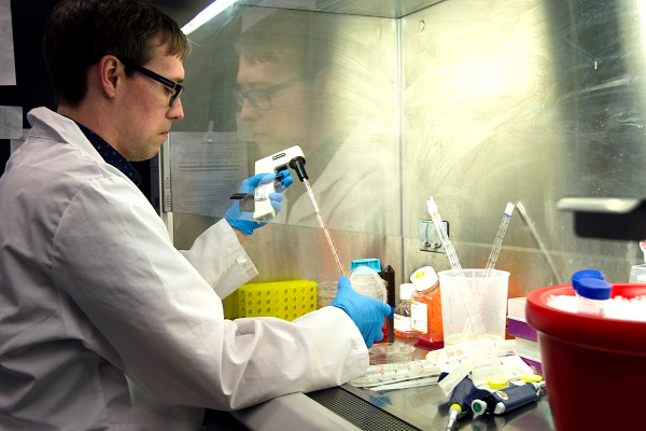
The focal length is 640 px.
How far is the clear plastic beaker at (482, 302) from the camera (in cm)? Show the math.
Opposite edges: (448, 269), (448, 345)
Actual span ≈ 18.5 cm
Span in the image = 345 − 269 = 76 px
Distance from the camera = focal length × actual span ÷ span in the image = 640 × 18.5 ÷ 76 = 155.8 cm
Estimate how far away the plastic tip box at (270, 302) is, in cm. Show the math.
Opposite edges: (224, 300), (317, 300)
Actual span ≈ 27.3 cm
Span in the image = 317 − 224 = 93 px
Distance from the camera = focal length × actual span ÷ span in the image = 640 × 27.3 ÷ 93 = 187.9 cm
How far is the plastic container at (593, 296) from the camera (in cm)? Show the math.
Opposite edges: (593, 278), (593, 315)
Actual span ≈ 3.6 cm
Span in the image = 315 − 278 = 37 px
Distance from the camera = focal length × actual span ÷ span in the image = 640 × 3.6 ÷ 37 = 62.3 cm
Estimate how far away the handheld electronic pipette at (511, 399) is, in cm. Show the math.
Opposite edges: (470, 403), (541, 394)
Actual span ≈ 13.0 cm
Span in the image = √((541 − 470)² + (403 − 394)²) = 72 px
Distance from the camera = focal length × actual span ÷ span in the image = 640 × 13.0 ÷ 72 = 115.6 cm
